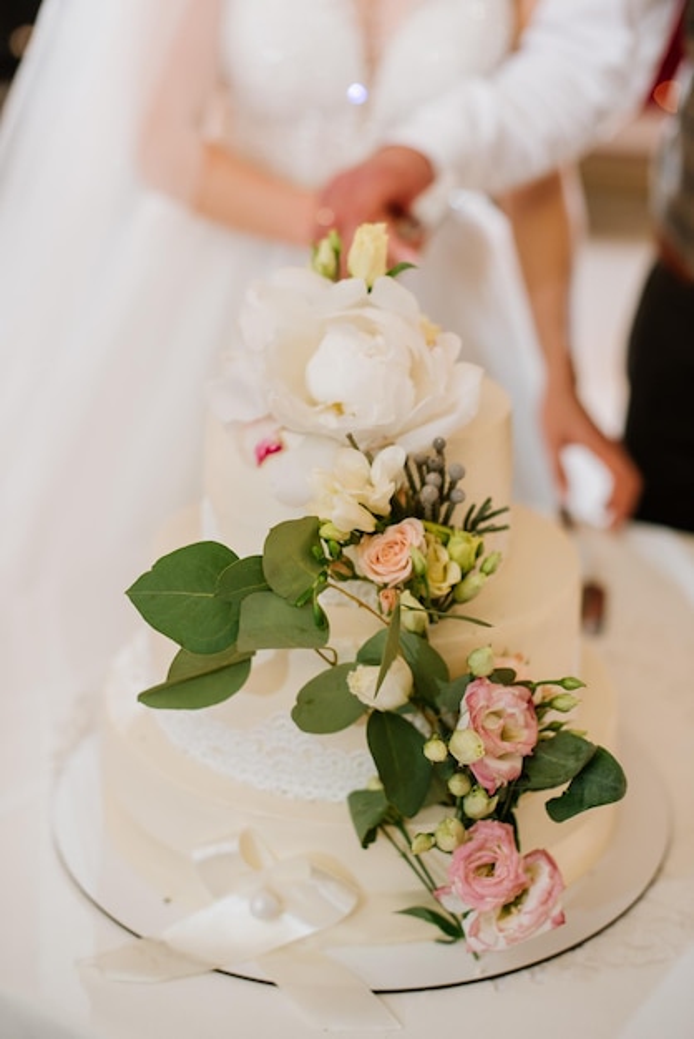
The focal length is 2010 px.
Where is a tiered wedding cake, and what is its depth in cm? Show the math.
Pixel: (425, 603)
Edges: (326, 254), (386, 941)
Span in pixels = √((386 - 326)² + (941 - 254)²) = 690 px
Real span ≈ 35.4 cm
Distance from the camera = focal length × real span / span in pixels = 2010 × 35.4 / 690 = 103.1 cm
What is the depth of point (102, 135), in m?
1.458
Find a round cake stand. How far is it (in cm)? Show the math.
Pixel: (377, 961)
Edges: (68, 872), (641, 892)
Span in pixels = √((641 - 68)² + (892 - 872)²) = 573 px
Real span ≈ 32.0 cm
Distance from the camera = focal length × real span / span in pixels = 2010 × 32.0 / 573 = 112.3 cm
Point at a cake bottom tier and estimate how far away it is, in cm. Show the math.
Pixel: (309, 829)
Edges: (105, 799), (608, 839)
Span in pixels = √((608 - 105)² + (839 - 799)²) = 505 px
Real span ≈ 27.6 cm
Distance from the camera = focal length × real span / span in pixels = 2010 × 27.6 / 505 = 109.9 cm
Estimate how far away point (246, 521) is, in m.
1.073
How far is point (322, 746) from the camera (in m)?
1.067
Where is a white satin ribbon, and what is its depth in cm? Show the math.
Pixel: (261, 935)
Edges: (92, 958), (394, 1018)
Span in pixels = √((394 - 92)² + (1018 - 958)²) = 308 px
Real span ≈ 16.3 cm
Distance from the camera = focal length × real span / span in pixels = 2010 × 16.3 / 308 = 106.4 cm
